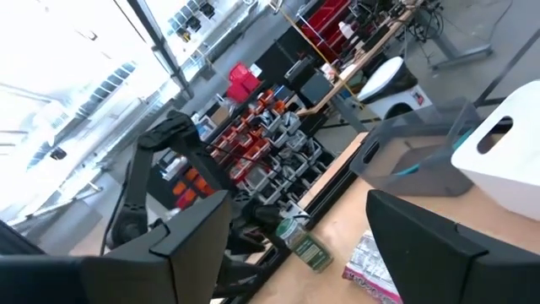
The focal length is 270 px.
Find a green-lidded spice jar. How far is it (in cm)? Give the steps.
Position in the image: (306, 246)
Edge pixels: (281, 223), (327, 265)
Span in pixels = √((327 - 281)² + (265 - 223)²) = 62 px
True span ≈ 11.4 cm
Distance from the camera = focal length · true span / span in pixels = 270 · 11.4 / 62 = 49.6 cm
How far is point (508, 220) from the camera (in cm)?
30.7
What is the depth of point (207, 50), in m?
4.43
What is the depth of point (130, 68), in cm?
389.7
